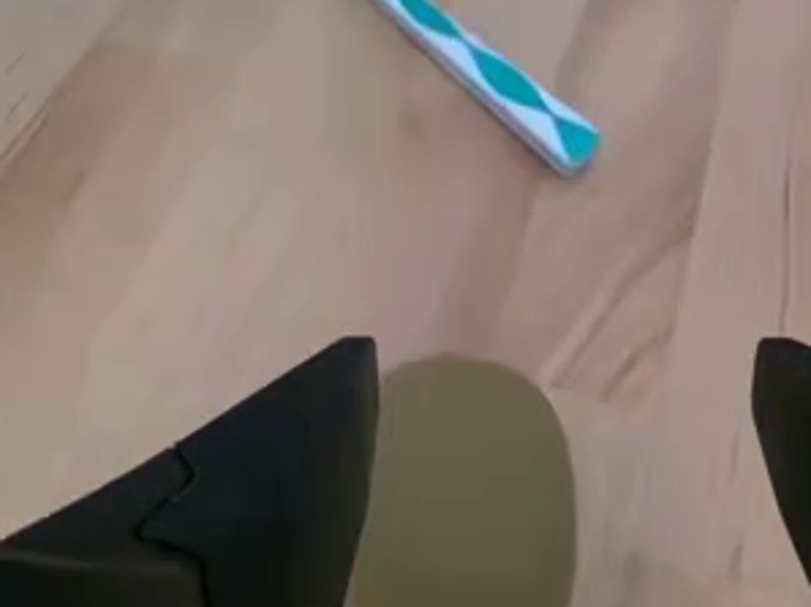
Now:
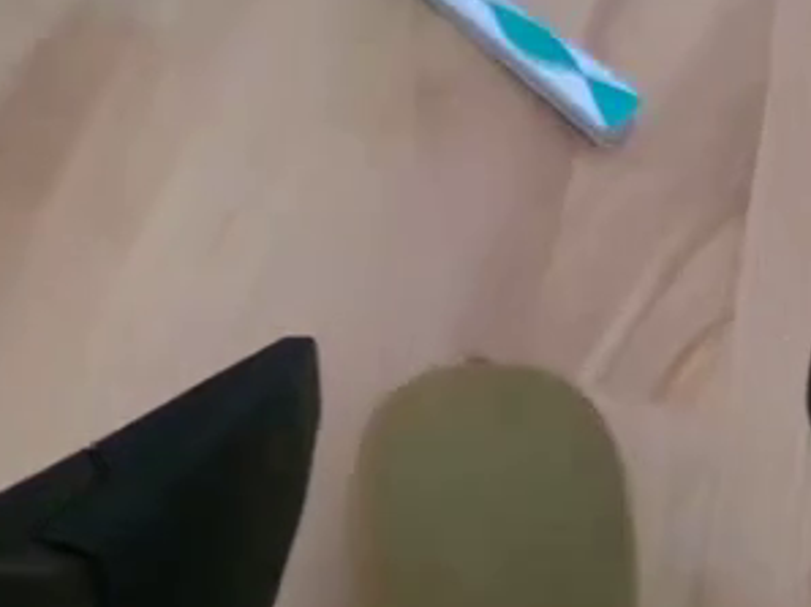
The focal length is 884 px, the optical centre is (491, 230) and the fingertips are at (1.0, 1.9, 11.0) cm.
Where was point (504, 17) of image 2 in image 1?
[484, 61]
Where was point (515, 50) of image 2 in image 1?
[492, 90]
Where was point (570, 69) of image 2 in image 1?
[539, 108]
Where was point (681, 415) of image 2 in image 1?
[626, 414]
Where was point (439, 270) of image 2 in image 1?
[419, 279]
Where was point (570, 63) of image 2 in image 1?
[540, 104]
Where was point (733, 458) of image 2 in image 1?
[669, 453]
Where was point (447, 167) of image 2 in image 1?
[429, 189]
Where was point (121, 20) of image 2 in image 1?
[143, 47]
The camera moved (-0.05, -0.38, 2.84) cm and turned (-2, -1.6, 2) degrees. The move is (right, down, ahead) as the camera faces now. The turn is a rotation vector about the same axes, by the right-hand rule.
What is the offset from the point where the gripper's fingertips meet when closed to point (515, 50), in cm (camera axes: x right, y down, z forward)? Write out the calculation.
In image 1: (492, 90)
Lens distortion: small
Without the rotation = (492, 90) rotated by (2, 1.6, -2) degrees = (511, 58)
Disparity in y = 58 − 50 = 8 px, too small to triangulate
Depth ≈ 22.8 cm
Right of the camera = (x − centre x) × depth / focal length = (515 − 491) × 22.8 / 884 = 0.6 cm
Down from the camera = (y − centre y) × depth / focal length = (50 − 230) × 22.8 / 884 = -4.6 cm
Offset = (right, down, depth) − fingertips = (0.6, -4.6, 22.8) − (1.0, 1.9, 11.0) = (-0.4, -6.5, 11.8) cm
Between the fingers? no
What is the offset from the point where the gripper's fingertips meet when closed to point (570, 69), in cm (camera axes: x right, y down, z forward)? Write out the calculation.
In image 1: (539, 108)
Lens distortion: small
Without the rotation = (539, 108) rotated by (2, 1.6, -2) degrees = (559, 74)
Disparity in x = 559 − 570 = -11 px
Pixels from centre = 559 − 491 = 68 px
Depth = (focal length × move right − pixels from centre × move ahead) / disparity = (884 × (-0.05) − 68 × 2.84) / (-11) = (-44.2 − 193.12) / (-11) = -237.32 / (-11) = 21.6 cm
Right of the camera = (x − centre x) × depth / focal length = (570 − 491) × 21.6 / 884 = 1.9 cm
Down from the camera = (y − centre y) × depth / focal length = (69 − 230) × 21.6 / 884 = -3.9 cm
Offset = (right, down, depth) − fingertips = (1.9, -3.9, 21.6) − (1.0, 1.9, 11.0) = (0.9, -5.8, 10.6) cm
Between the fingers? no
